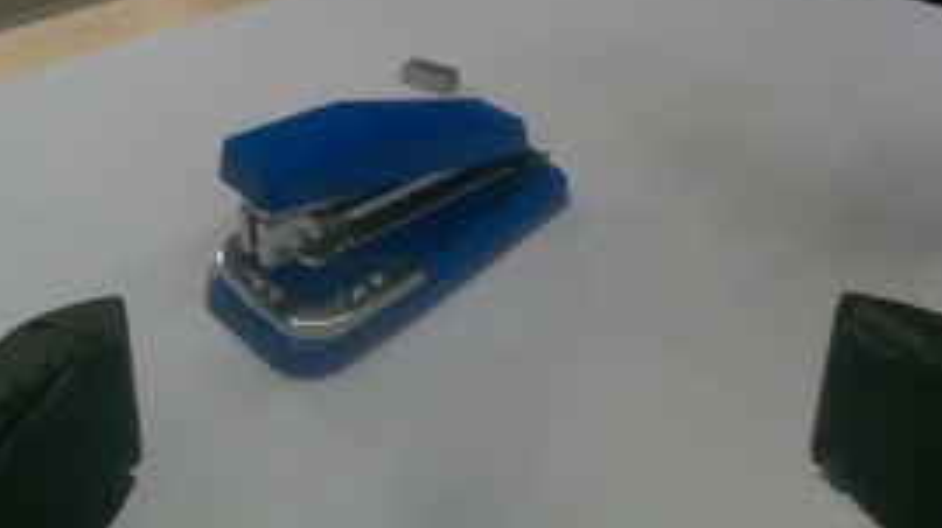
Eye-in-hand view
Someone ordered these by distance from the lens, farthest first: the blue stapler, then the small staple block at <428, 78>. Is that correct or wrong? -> wrong
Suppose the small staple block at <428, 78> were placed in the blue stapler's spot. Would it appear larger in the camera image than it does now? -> yes
